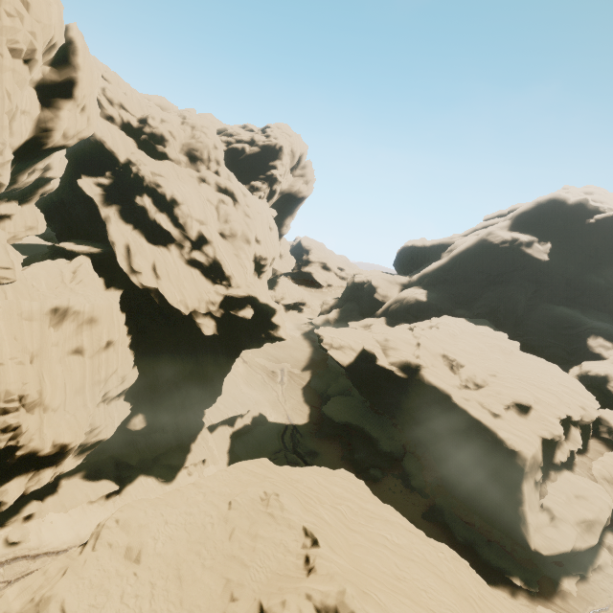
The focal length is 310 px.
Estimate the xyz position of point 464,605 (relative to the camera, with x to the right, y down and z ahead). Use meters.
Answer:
(8.59, 16.33, 16.72)

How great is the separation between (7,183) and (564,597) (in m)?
54.3

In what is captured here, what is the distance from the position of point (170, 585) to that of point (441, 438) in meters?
31.5

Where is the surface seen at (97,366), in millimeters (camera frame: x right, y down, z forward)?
(-18831, 5386, 27578)

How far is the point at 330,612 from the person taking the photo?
41.4 ft

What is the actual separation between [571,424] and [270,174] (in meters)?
61.9

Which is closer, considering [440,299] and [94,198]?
[94,198]

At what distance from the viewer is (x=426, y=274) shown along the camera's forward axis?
75188 millimetres

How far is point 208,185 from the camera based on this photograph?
4491cm

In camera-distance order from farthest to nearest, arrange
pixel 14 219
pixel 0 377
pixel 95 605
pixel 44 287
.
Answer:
pixel 14 219, pixel 44 287, pixel 0 377, pixel 95 605

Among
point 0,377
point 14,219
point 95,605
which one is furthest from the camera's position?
point 14,219

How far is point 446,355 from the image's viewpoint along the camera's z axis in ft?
140

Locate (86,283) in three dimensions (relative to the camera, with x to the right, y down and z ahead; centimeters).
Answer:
(-2124, -217, 2961)

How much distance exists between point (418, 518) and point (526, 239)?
57.3 meters

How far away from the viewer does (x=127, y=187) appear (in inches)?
1560

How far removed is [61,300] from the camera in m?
22.5

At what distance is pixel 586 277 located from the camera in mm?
60062

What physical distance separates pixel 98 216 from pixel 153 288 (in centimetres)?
1262

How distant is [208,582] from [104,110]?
54.5m

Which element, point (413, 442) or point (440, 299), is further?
point (440, 299)

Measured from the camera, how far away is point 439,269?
242 feet

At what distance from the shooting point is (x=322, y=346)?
48.6 m
